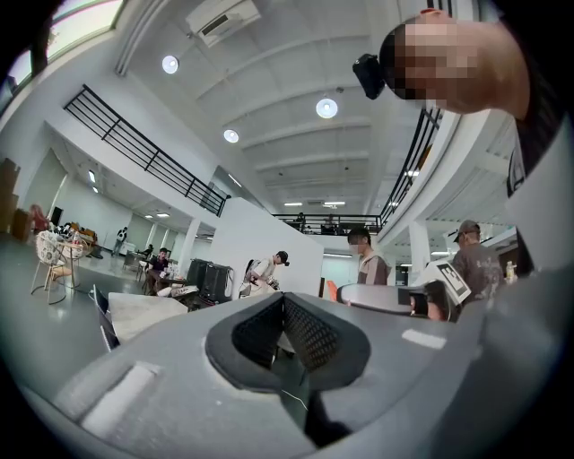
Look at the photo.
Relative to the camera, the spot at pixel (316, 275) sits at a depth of 3.1 m.
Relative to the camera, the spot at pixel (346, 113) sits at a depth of 3.3 m.
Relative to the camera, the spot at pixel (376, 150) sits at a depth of 3.8 m.
